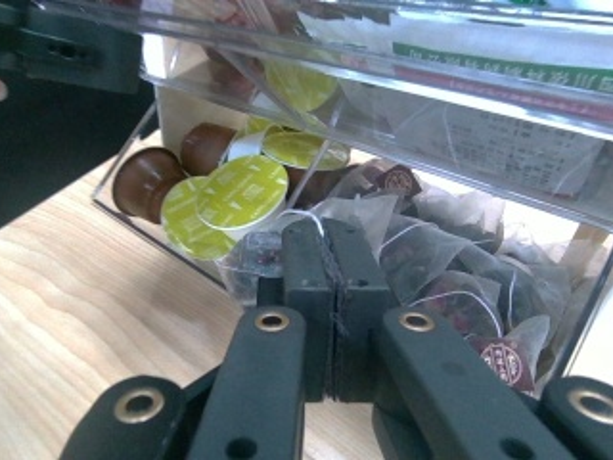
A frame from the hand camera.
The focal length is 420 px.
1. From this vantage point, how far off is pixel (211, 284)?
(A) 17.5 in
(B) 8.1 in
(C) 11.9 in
C
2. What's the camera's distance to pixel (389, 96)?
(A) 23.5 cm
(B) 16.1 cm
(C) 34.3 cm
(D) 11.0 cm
B
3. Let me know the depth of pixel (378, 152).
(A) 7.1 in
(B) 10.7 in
A
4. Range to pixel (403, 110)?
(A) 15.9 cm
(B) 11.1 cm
A
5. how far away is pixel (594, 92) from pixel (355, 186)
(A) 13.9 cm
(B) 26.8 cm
A
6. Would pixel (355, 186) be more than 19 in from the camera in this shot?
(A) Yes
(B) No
B
